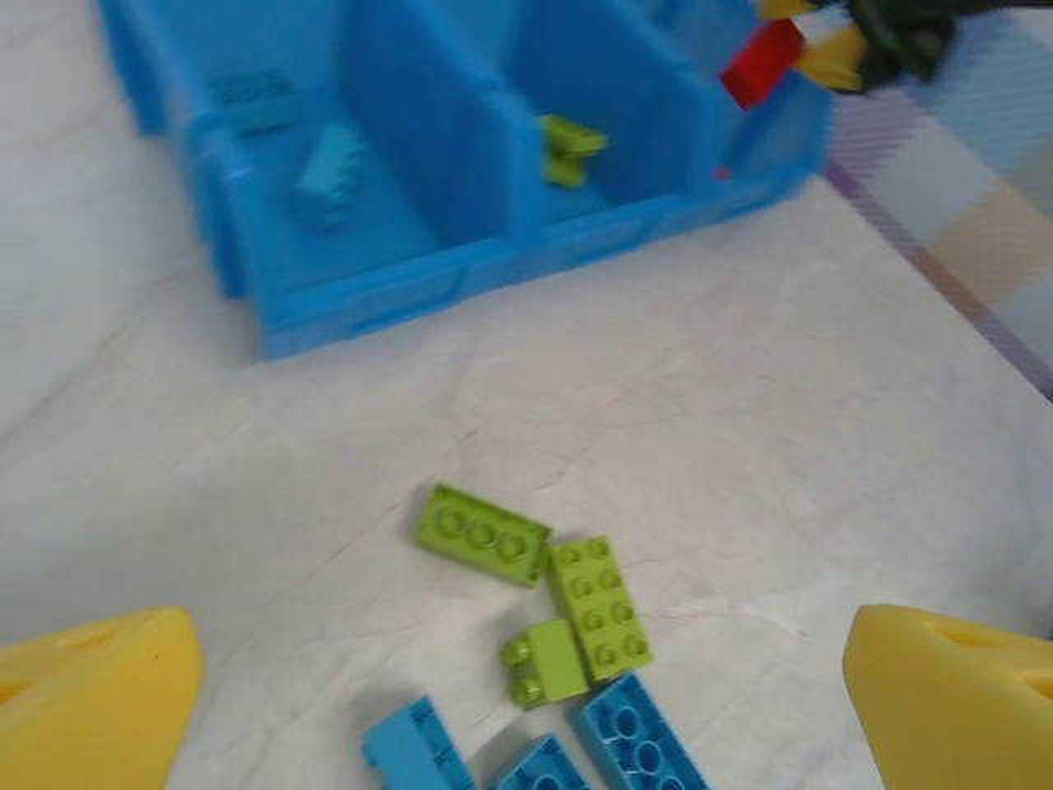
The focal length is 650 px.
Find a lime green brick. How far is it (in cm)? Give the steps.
Location: (543, 659)
Endpoints: (531, 627), (554, 702)
Size in pixels = sqrt((554 - 531)^2 + (702 - 627)^2) = 78 px
Actual size: about 3.1 cm
Distance from the camera = focal length * actual size / size in pixels = 650 * 3.1 / 78 = 25.8 cm
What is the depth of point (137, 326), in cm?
32.9
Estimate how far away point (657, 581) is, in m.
0.343
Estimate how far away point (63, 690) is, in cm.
6.7
